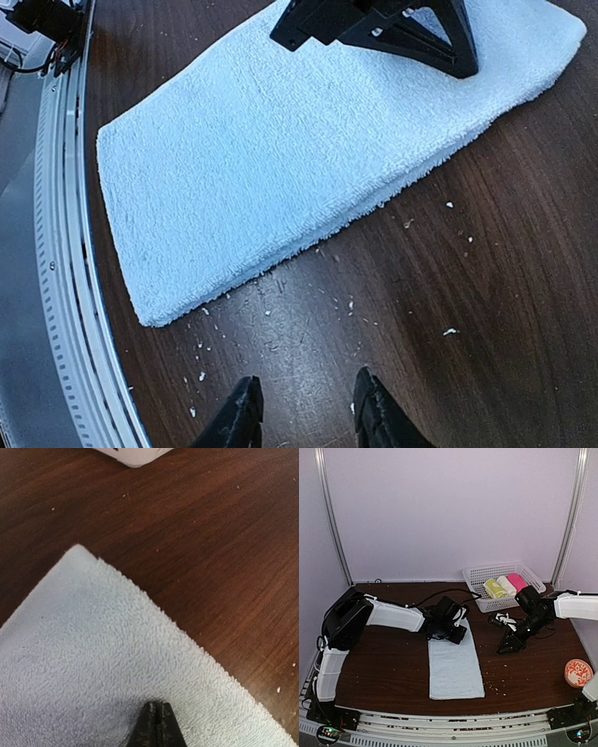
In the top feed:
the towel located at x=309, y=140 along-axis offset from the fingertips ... 12.0 centimetres
